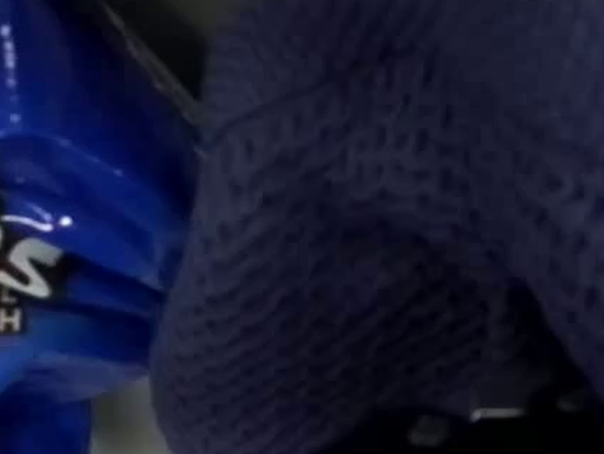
closer one (the surface at column 53, row 285, the purple cloth near column 515, row 125) = purple cloth near column 515, row 125
Euclidean the purple cloth near column 515, row 125–the surface at column 360, row 17 (inches) = 1.0
the surface at column 39, row 115 depth (inches) = 6.6
line length the surface at column 39, row 115 to the surface at column 128, row 6 (inches) = 2.0
